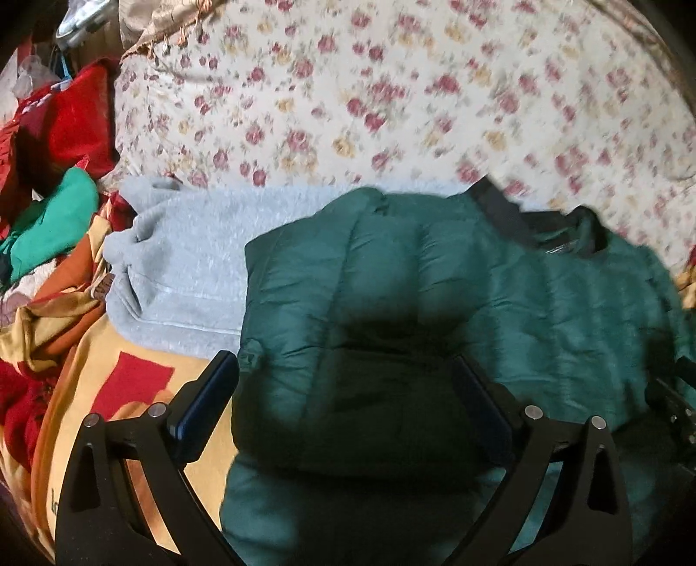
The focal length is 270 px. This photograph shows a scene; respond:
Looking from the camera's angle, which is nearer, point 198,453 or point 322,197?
point 198,453

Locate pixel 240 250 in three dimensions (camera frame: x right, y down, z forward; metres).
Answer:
(-0.101, -0.033, 0.244)

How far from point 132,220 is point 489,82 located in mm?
479

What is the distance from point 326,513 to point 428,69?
15.52 inches

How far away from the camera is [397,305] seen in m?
0.15

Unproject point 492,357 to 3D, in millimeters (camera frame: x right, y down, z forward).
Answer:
(82, 40, 129)

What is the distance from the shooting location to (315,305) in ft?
0.50

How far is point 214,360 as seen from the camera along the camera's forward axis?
0.319 feet

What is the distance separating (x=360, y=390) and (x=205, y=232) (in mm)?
224

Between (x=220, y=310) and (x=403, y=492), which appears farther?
(x=220, y=310)

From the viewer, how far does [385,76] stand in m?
0.24

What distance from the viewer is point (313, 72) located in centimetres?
26.1

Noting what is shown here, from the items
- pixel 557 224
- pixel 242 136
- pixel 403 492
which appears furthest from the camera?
pixel 242 136

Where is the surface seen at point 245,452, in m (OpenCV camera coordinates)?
(-0.051, 0.086, 0.113)

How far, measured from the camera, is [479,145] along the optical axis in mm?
243

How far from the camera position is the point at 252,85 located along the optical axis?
0.940ft

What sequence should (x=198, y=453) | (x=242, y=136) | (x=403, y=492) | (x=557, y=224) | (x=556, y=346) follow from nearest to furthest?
(x=198, y=453), (x=403, y=492), (x=556, y=346), (x=557, y=224), (x=242, y=136)

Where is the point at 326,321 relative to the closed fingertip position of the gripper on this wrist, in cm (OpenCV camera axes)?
(-1.0, -1.5, 1.5)

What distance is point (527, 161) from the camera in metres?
0.23

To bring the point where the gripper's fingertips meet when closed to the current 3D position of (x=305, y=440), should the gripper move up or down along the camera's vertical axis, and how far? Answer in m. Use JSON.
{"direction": "down", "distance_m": 0.041}

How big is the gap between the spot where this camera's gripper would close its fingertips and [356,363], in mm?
8

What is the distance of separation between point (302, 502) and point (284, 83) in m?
0.42

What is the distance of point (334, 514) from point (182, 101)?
1.728ft

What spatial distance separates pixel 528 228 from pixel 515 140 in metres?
0.13

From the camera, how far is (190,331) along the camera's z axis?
0.20 m

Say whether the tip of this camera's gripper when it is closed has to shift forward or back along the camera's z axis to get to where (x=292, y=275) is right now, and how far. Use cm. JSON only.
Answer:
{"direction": "forward", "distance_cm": 3.4}

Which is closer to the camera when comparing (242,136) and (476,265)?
(476,265)
